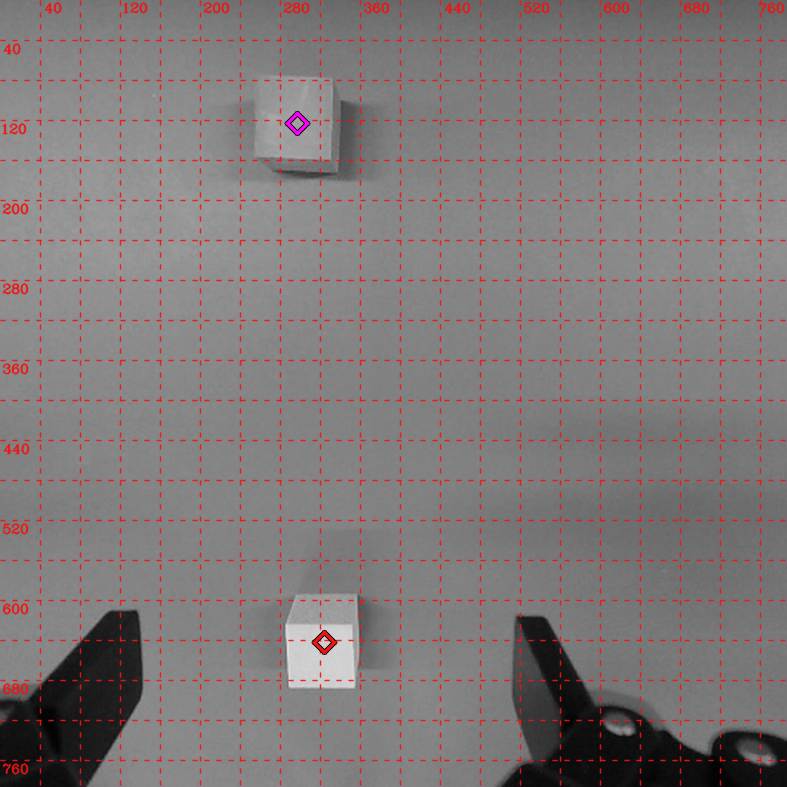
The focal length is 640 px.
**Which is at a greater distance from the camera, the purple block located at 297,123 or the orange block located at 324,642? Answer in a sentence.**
I think the orange block.

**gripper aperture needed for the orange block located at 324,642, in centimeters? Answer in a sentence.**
It measures about 6.6 cm.

